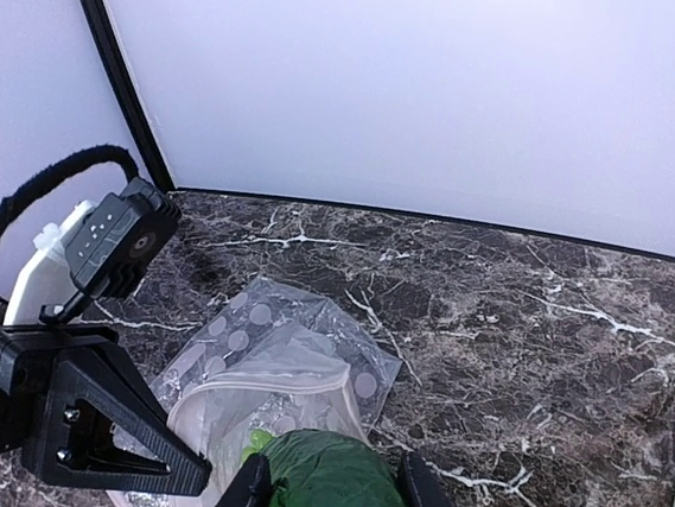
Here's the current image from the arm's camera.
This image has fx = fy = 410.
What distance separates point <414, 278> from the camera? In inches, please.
21.1
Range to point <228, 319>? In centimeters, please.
47.8
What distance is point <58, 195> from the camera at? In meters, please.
0.603
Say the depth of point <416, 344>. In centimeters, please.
46.0
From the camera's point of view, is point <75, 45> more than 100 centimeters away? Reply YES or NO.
NO
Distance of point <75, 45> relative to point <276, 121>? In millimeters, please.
414
